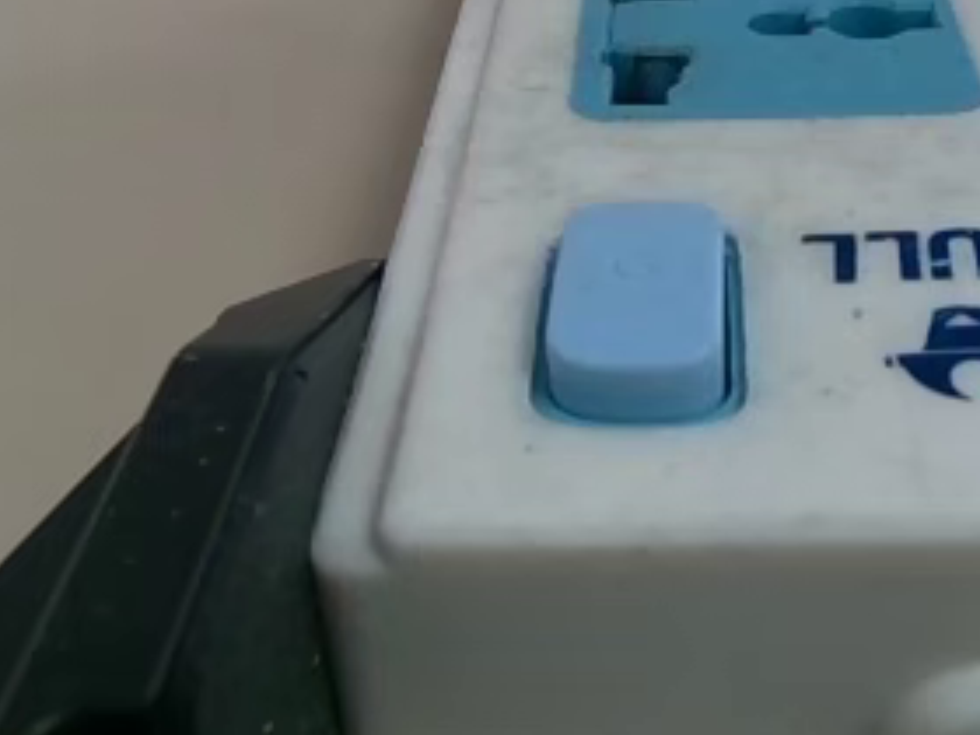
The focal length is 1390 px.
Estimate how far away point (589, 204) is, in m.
0.10
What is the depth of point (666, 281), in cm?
8.7
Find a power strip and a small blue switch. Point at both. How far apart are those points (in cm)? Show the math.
Power strip: pixel (813, 449), depth ~ 8.0 cm
Small blue switch: pixel (635, 334), depth ~ 8.4 cm
Difference across the image ~ 1.2 cm
Depth difference = 8.4 - 8.0 = 0.4 cm
Straight-line distance = sqrt(difference across the image**2 + depth difference**2) = sqrt(1.2**2 + 0.4**2) = 1.3 cm
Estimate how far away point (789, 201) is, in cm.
9.9
